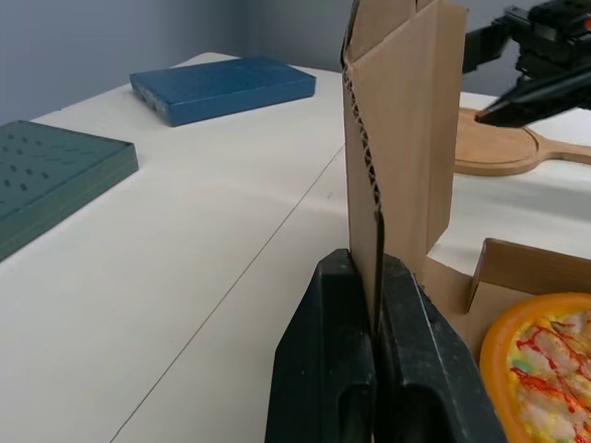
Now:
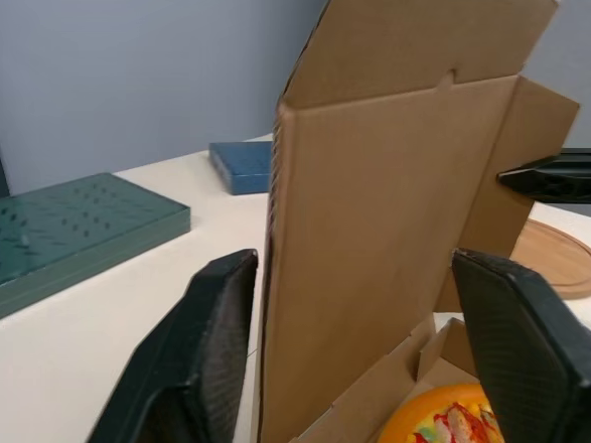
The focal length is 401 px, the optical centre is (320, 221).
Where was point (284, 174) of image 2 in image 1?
moved
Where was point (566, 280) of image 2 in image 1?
[512, 158]
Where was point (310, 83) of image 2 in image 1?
moved
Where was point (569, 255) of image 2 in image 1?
[510, 135]
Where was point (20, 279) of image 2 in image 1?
out of view
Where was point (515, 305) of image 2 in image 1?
on the gripper
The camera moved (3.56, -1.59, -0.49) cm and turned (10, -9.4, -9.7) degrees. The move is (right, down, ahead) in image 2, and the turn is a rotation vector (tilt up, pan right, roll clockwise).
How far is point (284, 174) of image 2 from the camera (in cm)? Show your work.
Same point in image 1: it moved, so can't triangulate
Depth ≈ 9.2 cm
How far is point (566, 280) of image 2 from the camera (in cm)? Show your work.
Same point in image 1: (512, 158)
Lens distortion: small
Corrected for the turn = (512, 158) rotated by (-10, 9.4, 9.7) degrees = (602, 268)
Parallax in x = 602 − 566 = 36 px
Pixels from centre = 602 − 320 = 282 px
Depth = (focal length × move right − pixels from centre × move ahead) / parallax = (401 × 3.56 − 282 × (-0.49)) / 36 = (1427.56 − (-138.18)) / 36 = 1565.74 / 36 = 43.5 cm
